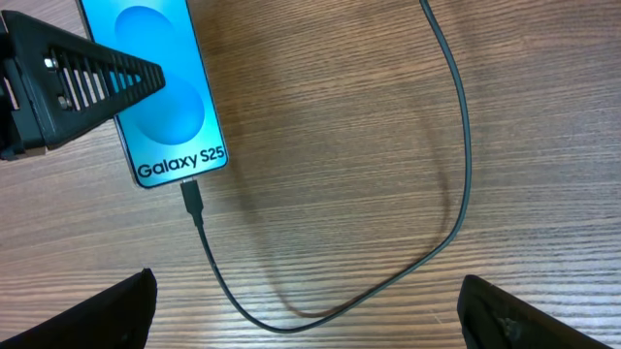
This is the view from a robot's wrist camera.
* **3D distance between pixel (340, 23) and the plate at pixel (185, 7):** not in frame
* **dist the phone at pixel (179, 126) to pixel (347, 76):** 128 millimeters
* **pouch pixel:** not in this picture
